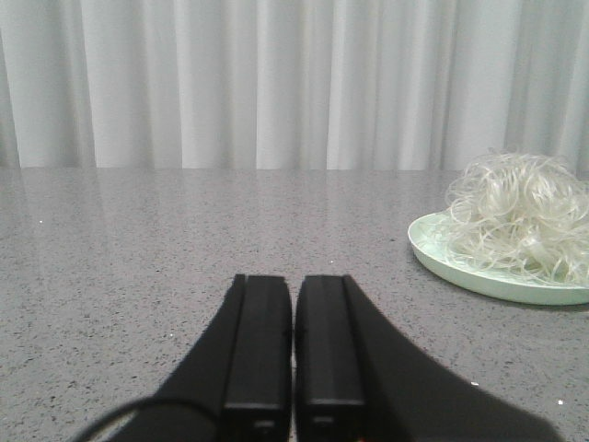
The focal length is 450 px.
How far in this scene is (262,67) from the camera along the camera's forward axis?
0.753 m

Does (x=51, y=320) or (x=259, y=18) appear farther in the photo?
(x=259, y=18)

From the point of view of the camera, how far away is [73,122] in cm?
82.0

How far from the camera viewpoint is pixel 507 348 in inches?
11.57

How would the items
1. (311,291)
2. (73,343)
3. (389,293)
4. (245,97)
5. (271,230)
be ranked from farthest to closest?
(245,97) > (271,230) > (389,293) > (73,343) > (311,291)

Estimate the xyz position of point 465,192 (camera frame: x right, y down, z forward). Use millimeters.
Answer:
(157, -7, 418)

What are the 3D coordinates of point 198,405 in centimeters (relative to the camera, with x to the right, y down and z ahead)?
(-1.4, 3.1, 6.8)

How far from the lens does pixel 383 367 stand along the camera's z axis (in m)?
0.074

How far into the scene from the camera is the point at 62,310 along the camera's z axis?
1.112 ft

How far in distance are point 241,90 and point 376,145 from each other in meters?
0.262

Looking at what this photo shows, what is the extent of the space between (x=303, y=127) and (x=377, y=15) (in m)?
0.219

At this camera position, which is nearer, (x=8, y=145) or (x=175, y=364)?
(x=175, y=364)

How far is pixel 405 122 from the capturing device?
30.77 inches

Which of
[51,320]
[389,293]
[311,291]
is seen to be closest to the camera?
[311,291]

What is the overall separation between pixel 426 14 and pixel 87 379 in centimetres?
69.4

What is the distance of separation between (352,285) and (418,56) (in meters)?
0.707

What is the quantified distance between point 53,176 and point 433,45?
661 mm

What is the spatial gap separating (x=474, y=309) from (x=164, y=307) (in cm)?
23.4

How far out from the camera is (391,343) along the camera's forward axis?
3.23 inches

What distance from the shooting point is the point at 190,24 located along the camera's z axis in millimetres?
735

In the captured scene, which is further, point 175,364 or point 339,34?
point 339,34

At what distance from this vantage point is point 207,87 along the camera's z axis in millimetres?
773

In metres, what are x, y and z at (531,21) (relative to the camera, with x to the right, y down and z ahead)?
(0.388, -0.293, 0.747)
